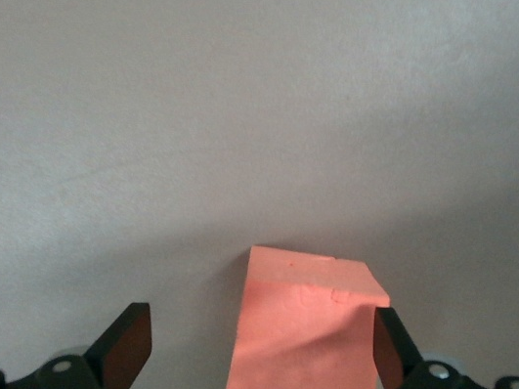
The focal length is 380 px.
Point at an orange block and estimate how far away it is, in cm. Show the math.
Pixel: (301, 362)
Opposite edges: (238, 330), (371, 350)
Apparent size = √((371 − 238)² + (350 − 330)²) = 134 px
Physical size ≈ 5.4 cm
Depth = focal length × physical size / apparent size = 380 × 5.4 / 134 = 15.3 cm
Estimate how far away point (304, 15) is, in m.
0.199
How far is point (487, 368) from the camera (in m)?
0.211
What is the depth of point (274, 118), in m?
0.202
